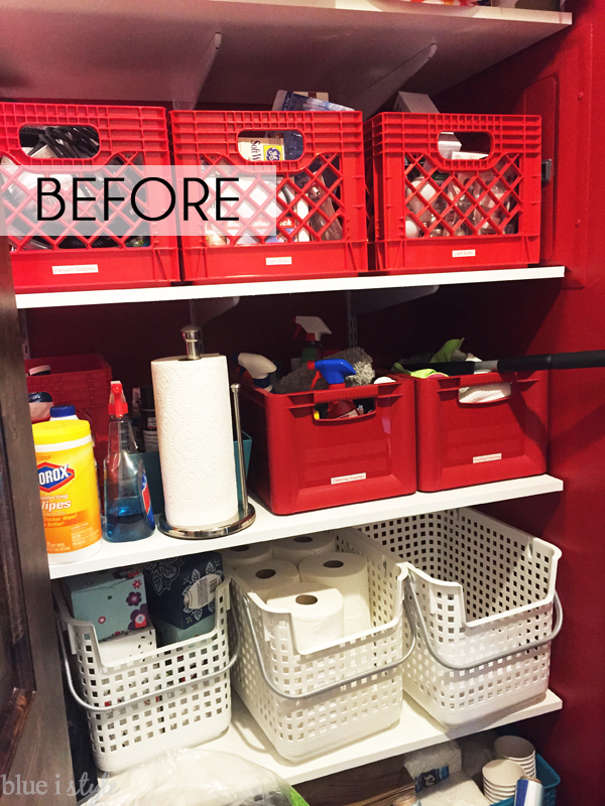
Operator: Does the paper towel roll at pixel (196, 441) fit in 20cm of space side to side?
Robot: Yes.
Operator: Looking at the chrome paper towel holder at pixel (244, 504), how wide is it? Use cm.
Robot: 16cm.
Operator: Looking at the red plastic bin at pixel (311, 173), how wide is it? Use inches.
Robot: 13in.
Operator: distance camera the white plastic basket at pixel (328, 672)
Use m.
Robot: 1.46m.
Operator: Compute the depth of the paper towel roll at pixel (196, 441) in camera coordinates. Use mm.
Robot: 1378mm.
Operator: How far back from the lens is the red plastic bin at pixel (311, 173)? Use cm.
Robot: 138cm.
